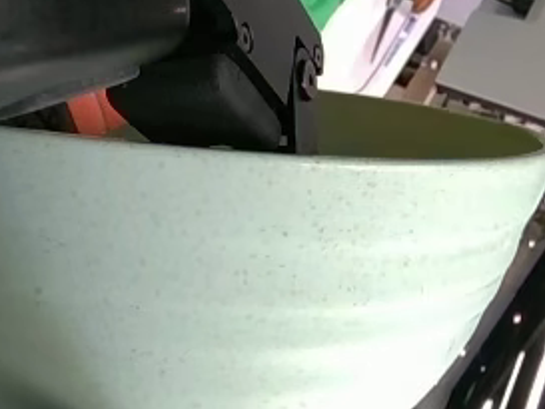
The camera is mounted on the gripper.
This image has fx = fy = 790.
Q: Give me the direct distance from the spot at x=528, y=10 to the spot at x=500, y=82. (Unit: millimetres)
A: 168 mm
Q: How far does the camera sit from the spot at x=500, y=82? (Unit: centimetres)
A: 114.9 cm
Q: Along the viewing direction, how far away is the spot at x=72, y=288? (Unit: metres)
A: 0.096 m
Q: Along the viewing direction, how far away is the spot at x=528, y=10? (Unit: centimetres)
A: 124.3 cm
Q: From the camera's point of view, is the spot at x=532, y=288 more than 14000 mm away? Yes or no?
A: no
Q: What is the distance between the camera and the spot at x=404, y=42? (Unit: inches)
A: 63.2 in
